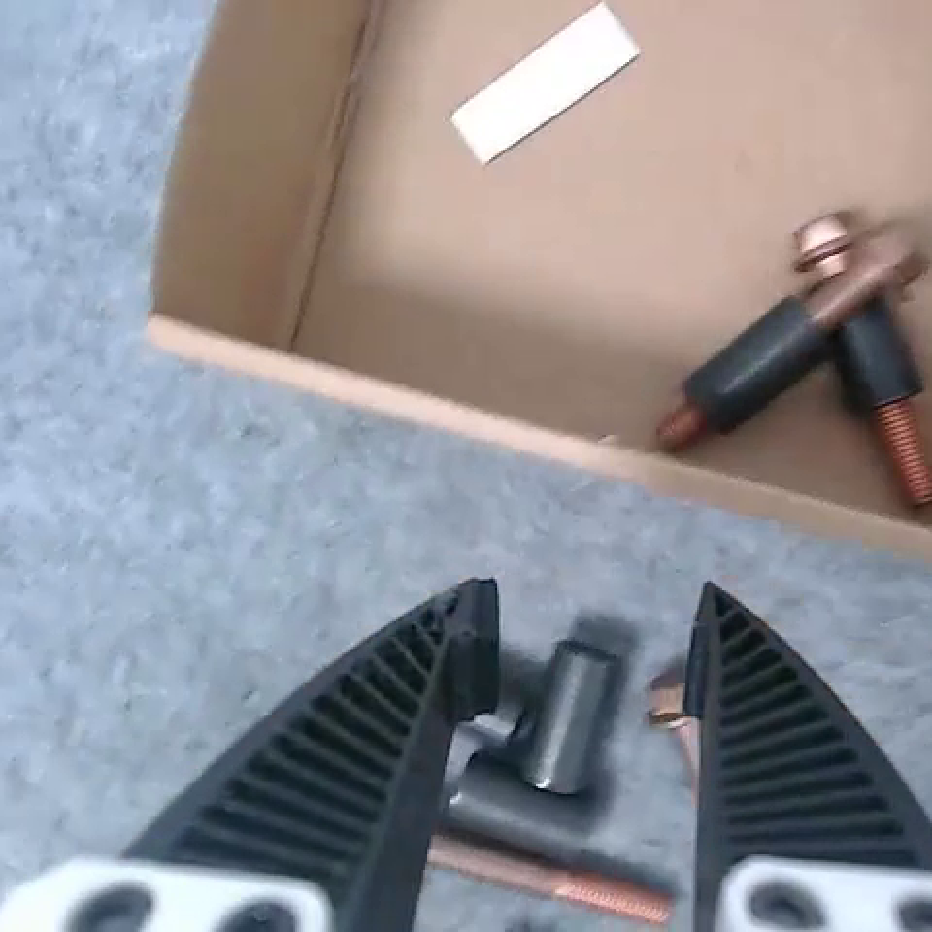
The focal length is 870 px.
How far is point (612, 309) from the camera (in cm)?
23.8
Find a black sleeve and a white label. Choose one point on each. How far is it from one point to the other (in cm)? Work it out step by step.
Black sleeve: pixel (571, 715), depth ≈ 21.9 cm
White label: pixel (546, 84), depth ≈ 24.3 cm
Difference across the image ≈ 16.8 cm
Depth difference = 24.3 - 21.9 = 2.4 cm
Straight-line distance = √(difference across the image² + depth difference²) = √(16.8² + 2.4²) = 17.0 cm
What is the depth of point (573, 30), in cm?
24.4
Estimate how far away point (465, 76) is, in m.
0.247
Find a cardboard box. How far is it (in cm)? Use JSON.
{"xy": [239, 216], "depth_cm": 21.0}
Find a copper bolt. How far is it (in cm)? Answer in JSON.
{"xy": [552, 884], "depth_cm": 22.2}
